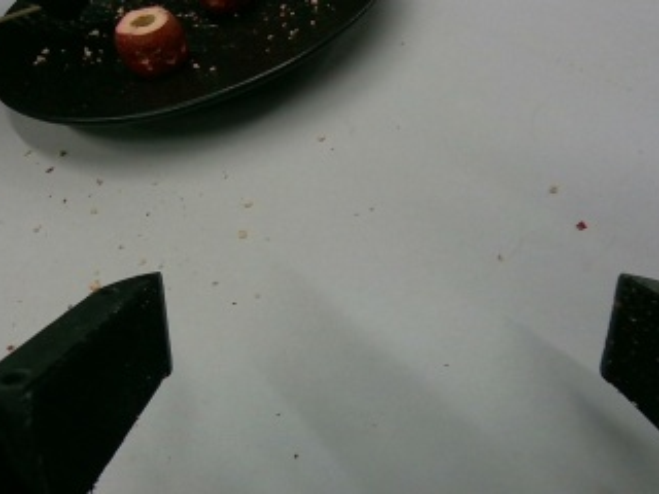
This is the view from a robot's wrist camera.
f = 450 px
> Has point x=501, y=194 got more than 30 centimetres of space between it and the camera? Return a boolean.
False
> Please tell me whether point x=108, y=221 or point x=58, y=54 is farther from the camera. Reply in plain English.
Point x=58, y=54 is further.
> what is distance of the plate at x=163, y=87 to the camera
Reply in plain English.
I'd estimate 19.0 centimetres.
> How much is the distance from point x=108, y=221 to the plate at x=163, y=87? Reply in plain English.
Somewhere around 6.2 centimetres.
> Camera-wise, point x=75, y=431 or point x=375, y=231, which is closer? Reply in plain English.
Pretty sure it's point x=75, y=431.
